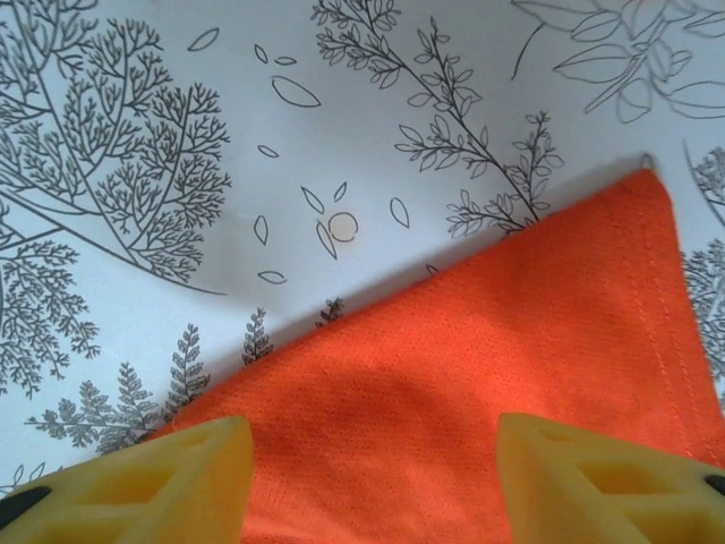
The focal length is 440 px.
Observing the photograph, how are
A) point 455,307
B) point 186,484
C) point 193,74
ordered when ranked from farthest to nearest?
point 455,307 > point 193,74 > point 186,484

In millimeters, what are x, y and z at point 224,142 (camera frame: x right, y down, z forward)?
(-32, -29, 99)

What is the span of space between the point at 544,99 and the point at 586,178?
2.3 cm

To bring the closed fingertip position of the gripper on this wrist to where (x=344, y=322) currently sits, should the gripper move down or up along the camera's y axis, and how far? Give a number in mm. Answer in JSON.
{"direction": "up", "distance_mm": 22}

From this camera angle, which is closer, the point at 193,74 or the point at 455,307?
the point at 193,74

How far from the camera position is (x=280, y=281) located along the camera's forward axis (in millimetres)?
111

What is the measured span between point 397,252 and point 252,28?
5.9 cm

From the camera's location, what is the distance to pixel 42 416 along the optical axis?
11.8cm

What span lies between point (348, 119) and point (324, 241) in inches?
1.15

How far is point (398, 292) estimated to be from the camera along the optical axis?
0.114m

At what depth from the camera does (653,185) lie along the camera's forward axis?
0.107 meters

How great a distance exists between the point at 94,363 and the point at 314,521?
0.240 feet

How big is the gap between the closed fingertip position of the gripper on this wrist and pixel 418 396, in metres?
0.029

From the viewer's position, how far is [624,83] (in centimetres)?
10.2

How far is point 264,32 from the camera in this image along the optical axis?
0.302ft

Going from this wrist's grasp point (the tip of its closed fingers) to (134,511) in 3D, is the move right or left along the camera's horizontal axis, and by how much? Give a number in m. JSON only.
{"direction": "left", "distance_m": 0.033}

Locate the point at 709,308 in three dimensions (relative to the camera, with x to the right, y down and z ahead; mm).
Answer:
(98, 10, 124)

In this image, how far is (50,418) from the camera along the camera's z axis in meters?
0.118

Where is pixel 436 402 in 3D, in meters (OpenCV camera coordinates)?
(0.019, 0.036, 0.121)

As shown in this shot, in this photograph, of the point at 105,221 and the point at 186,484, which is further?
the point at 105,221

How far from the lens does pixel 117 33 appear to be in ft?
0.294

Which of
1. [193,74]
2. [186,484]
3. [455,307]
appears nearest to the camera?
[186,484]

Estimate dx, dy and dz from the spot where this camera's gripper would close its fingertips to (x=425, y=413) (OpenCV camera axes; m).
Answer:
(0.014, 0.004, 0.027)

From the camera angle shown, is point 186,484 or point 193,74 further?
point 193,74

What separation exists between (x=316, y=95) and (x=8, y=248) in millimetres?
80

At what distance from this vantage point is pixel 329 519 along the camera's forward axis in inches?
4.83
